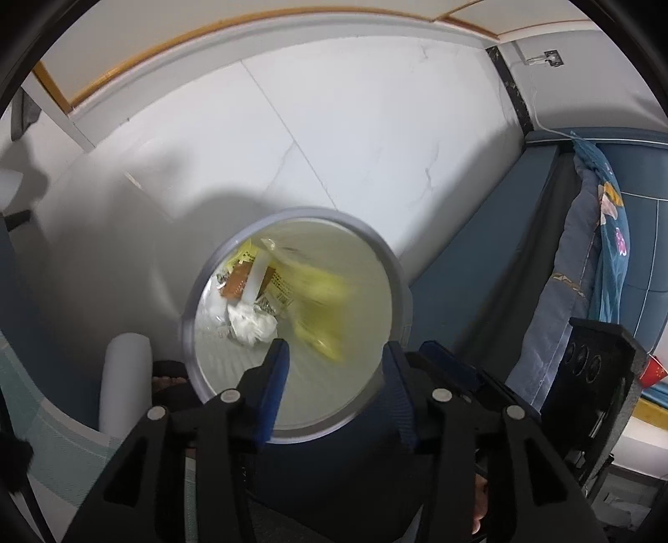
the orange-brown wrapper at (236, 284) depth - 30.7 cm
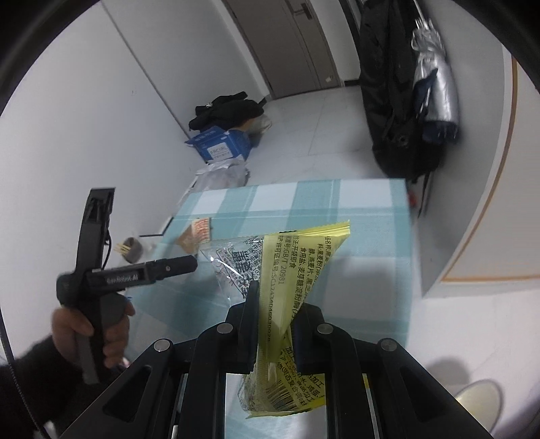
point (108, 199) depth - 15.2 cm
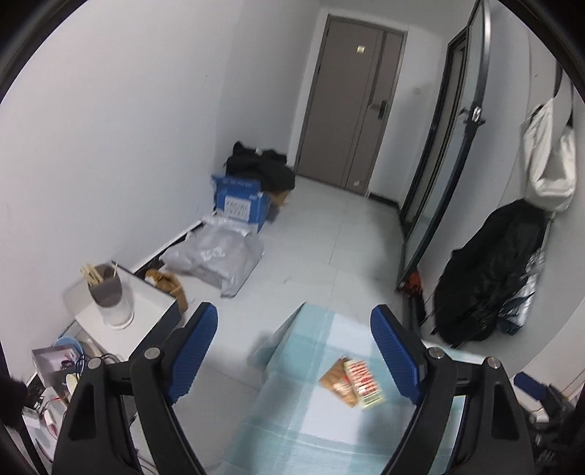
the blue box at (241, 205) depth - 116.9 cm
